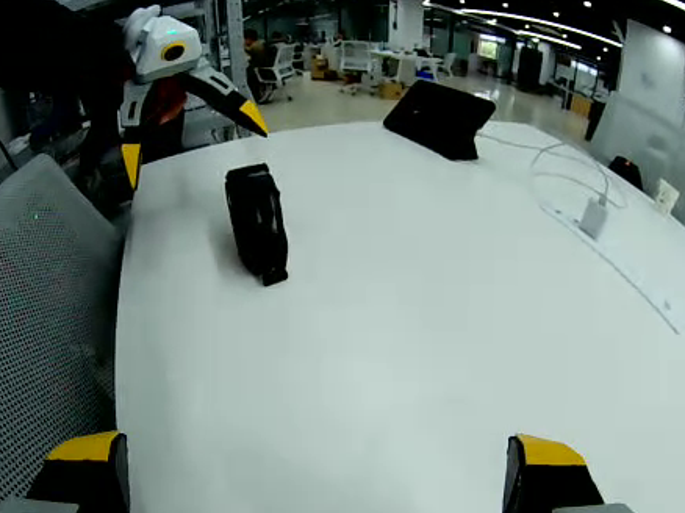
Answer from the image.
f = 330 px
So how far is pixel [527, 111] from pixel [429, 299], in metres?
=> It comes to 4.444 metres.
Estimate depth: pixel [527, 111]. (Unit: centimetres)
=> Roughly 352.5 centimetres.
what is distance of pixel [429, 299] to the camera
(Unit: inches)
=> 11.0 inches, roughly.
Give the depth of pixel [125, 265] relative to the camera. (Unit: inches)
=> Roughly 12.2 inches.
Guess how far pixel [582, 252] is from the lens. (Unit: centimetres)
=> About 33.8 centimetres from the camera.
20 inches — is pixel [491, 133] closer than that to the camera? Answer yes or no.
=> No
